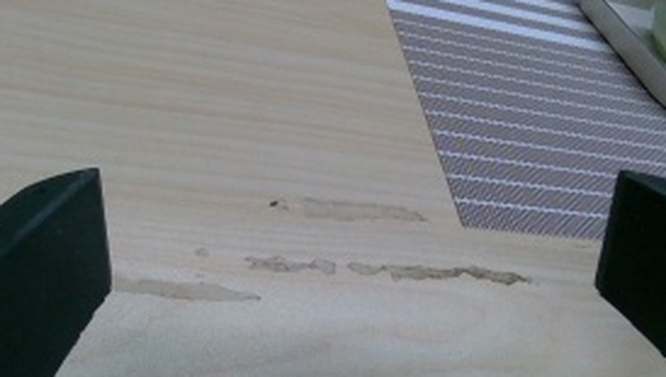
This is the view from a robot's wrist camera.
<question>I'd like the distance from the camera to the striped mat at (543, 105). (Unit: inches)</question>
<answer>approx. 10.7 in</answer>
<question>I'd like the distance from the camera to the surface at (151, 339). (Unit: inches)</question>
<answer>approx. 5.6 in</answer>
<question>I'd like the distance from the camera to the surface at (341, 266). (Unit: inches)</question>
<answer>approx. 6.9 in</answer>
<question>I'd like the distance from the camera to the surface at (630, 40). (Unit: inches)</question>
<answer>approx. 12.7 in</answer>
<question>I'd like the distance from the camera to the surface at (239, 93). (Unit: inches)</question>
<answer>approx. 8.5 in</answer>
<question>I'd like the distance from the camera to the surface at (552, 8). (Unit: inches)</question>
<answer>approx. 14.2 in</answer>
<question>Let me know whether the surface at (659, 47) is farther from the camera than 20 in. (yes/no)</question>
<answer>no</answer>
<question>how far away is the surface at (511, 186) from the camera in this shot
(Unit: inches)</question>
<answer>approx. 8.8 in</answer>
